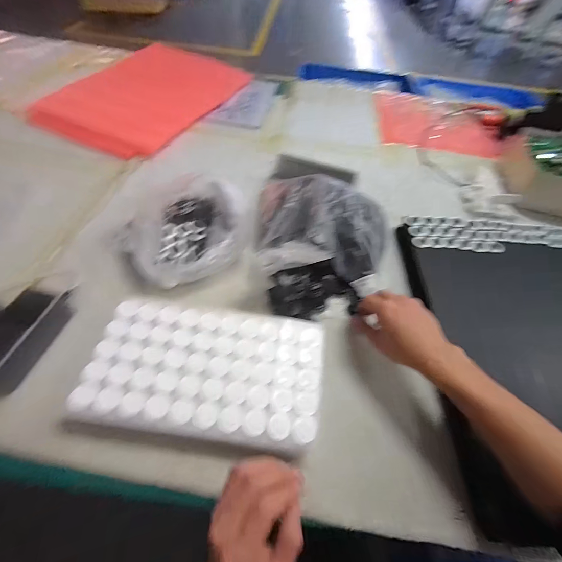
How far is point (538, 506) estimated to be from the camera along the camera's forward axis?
0.286 meters

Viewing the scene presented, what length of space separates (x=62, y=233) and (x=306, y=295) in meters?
0.457

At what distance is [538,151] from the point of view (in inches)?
26.94

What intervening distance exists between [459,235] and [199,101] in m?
0.761

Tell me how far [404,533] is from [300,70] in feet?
4.949

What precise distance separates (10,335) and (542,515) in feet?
2.151

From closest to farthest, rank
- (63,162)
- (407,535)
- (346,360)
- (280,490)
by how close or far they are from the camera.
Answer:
(280,490), (407,535), (346,360), (63,162)

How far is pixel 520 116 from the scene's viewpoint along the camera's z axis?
0.862 metres

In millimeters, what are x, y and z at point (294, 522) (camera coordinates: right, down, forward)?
(12, 214, 254)

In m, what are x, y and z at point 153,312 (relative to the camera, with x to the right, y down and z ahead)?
(-0.181, 0.045, 0.407)

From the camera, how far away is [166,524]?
21.10 inches

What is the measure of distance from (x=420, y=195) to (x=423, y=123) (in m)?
0.356

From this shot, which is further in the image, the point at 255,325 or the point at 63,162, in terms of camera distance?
the point at 63,162

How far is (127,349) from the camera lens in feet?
1.213

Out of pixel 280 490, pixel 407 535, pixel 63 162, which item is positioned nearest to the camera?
pixel 280 490

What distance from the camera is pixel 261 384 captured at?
361mm

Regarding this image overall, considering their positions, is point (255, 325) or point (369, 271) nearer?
point (255, 325)

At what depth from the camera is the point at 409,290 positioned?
512 millimetres

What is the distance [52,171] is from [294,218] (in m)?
0.558

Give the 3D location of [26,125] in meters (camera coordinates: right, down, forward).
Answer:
(-0.615, -0.376, 0.691)

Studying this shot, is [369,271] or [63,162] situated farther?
[63,162]

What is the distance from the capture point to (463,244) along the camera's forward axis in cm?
53.3

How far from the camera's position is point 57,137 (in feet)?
2.215
